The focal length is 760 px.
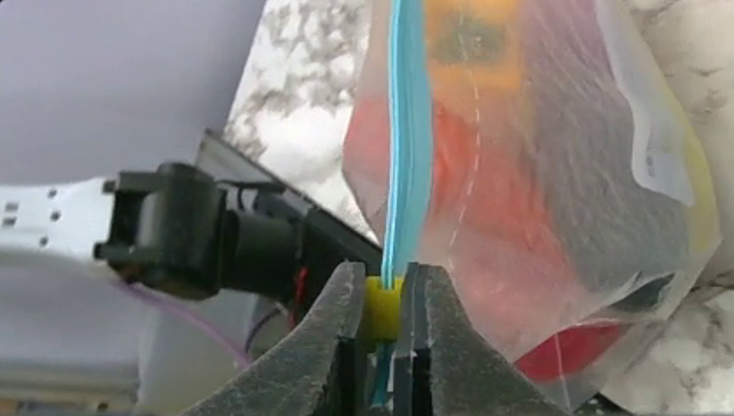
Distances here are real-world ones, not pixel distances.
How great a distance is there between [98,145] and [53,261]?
11.94 inches

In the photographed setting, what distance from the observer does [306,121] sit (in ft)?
2.188

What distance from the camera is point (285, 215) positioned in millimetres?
618

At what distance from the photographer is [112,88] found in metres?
0.801

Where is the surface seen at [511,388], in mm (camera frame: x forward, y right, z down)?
(86, 17, 21)

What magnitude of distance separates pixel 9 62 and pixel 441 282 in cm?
73.0

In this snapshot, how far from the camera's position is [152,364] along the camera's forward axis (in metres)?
0.859

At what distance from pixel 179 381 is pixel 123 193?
0.311 m

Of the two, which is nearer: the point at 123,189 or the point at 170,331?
the point at 123,189

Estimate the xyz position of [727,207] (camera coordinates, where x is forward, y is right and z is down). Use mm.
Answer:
(314, 155, 0)

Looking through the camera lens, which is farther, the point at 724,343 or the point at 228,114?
the point at 228,114

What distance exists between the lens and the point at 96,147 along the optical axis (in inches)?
31.98

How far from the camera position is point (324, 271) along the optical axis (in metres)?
0.579

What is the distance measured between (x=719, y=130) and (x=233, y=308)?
0.491m

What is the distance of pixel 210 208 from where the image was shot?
21.45 inches

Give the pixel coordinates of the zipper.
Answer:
[402, 25]

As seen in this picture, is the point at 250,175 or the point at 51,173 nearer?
the point at 250,175

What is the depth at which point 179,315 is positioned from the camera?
0.819 meters
